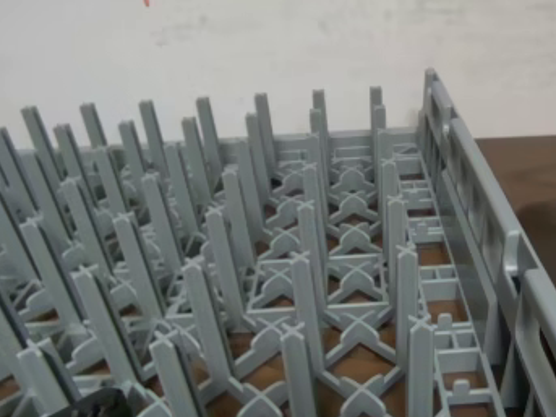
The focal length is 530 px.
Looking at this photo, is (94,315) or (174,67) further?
(174,67)

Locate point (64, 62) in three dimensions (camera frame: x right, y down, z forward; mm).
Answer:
(-220, -153, 611)

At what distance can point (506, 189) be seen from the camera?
475mm

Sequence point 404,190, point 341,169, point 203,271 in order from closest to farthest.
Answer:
point 203,271 < point 404,190 < point 341,169

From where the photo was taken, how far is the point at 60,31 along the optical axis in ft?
1.951

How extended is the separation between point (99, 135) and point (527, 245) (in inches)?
16.47

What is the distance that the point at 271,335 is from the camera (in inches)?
12.79

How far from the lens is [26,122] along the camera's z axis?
0.538 meters

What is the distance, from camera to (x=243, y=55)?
580mm

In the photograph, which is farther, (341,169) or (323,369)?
(341,169)

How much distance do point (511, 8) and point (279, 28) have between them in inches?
9.42

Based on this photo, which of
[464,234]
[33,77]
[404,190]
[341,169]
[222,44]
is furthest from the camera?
[33,77]

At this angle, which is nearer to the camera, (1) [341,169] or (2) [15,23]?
(1) [341,169]

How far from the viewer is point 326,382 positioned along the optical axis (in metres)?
0.289

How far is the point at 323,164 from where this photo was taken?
0.505 meters

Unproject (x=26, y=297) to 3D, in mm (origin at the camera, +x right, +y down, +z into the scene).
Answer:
(-177, 65, 411)

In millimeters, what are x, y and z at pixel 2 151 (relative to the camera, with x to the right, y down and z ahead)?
(-232, -47, 502)

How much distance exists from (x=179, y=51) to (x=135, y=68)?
0.174ft

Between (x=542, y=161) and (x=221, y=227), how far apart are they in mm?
368

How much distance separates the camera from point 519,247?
23.9 cm

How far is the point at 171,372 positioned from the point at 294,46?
417mm

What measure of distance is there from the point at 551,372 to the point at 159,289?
0.249 meters

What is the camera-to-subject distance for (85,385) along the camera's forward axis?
317 millimetres
